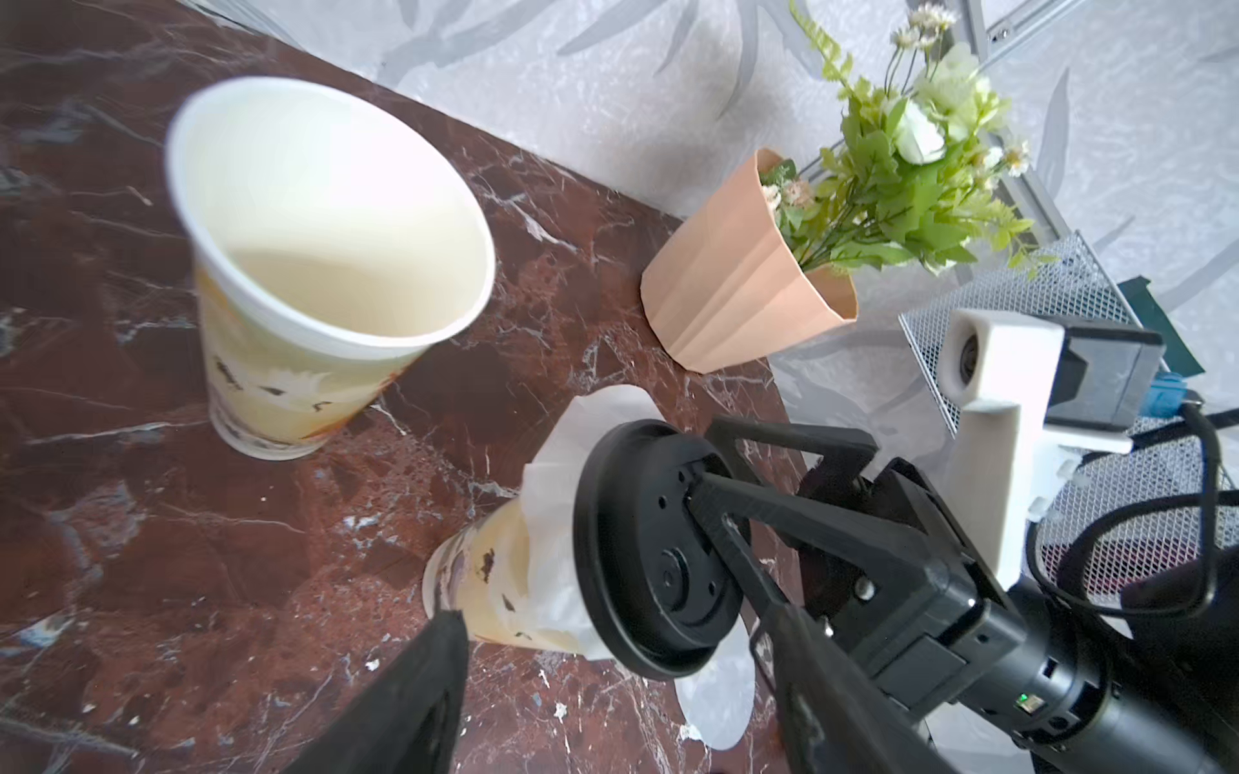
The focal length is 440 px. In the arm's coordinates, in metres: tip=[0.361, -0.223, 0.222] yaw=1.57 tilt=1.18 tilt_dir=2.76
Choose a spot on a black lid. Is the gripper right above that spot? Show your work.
Black lid: pixel (660, 589)
Spot straight below the gripper: (347, 658)
Offset right in the picture ≈ 0.043 m
Offset up in the picture ≈ 0.015 m
Picture right, in the arm's axes = (cos(yaw), sin(yaw)) = (cos(1.57), sin(1.57)) = (0.001, 1.000)
Picture up, in the arm's axes = (-sin(yaw), cos(yaw)) = (-1.000, 0.001)
Move = offset right · picture right + offset up · picture up = 0.043 · (0.001, 1.000) + 0.015 · (-1.000, 0.001) = (-0.015, 0.043) m
New position = tip + move = (0.361, -0.223) + (-0.015, 0.043) = (0.346, -0.180) m
Distance to move = √((-0.015)² + 0.043²) = 0.046 m
Lined up (within 0.02 m)? 0.046 ≥ 0.02, so no
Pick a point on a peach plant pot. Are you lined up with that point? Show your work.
Peach plant pot: pixel (733, 302)
Spot straight below the gripper: (347, 658)
Offset right in the picture ≈ 0.235 m
Offset up in the picture ≈ 0.290 m
Picture right, in the arm's axes = (cos(yaw), sin(yaw)) = (cos(1.57), sin(1.57)) = (0.001, 1.000)
Picture up, in the arm's axes = (-sin(yaw), cos(yaw)) = (-1.000, 0.001)
Move = offset right · picture right + offset up · picture up = 0.235 · (0.001, 1.000) + 0.290 · (-1.000, 0.001) = (-0.290, 0.235) m
New position = tip + move = (0.361, -0.223) + (-0.290, 0.235) = (0.071, 0.012) m
Distance to move = √((-0.290)² + 0.235²) = 0.373 m
Lined up (within 0.02 m)? 0.373 ≥ 0.02, so no
